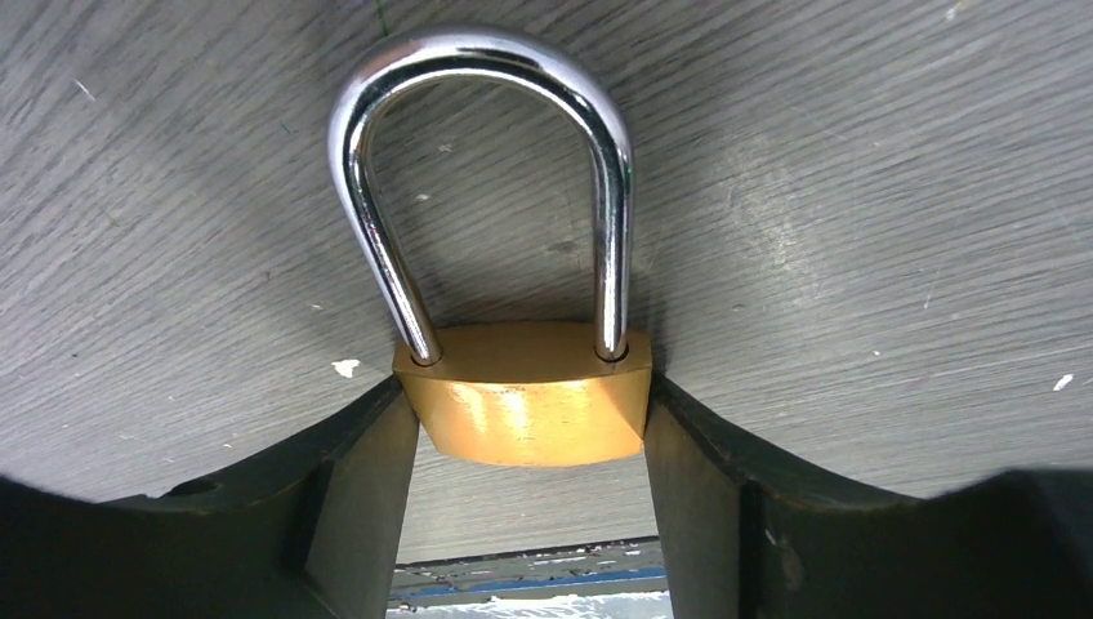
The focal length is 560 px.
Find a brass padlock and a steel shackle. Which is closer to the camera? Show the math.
Brass padlock: pixel (529, 392), depth ~ 12.3 cm
Steel shackle: pixel (435, 54), depth ~ 7.1 cm
Comparison: 7.1 < 12.3
Answer: steel shackle
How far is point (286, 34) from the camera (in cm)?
7.4
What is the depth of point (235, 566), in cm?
5.9
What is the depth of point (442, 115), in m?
0.084
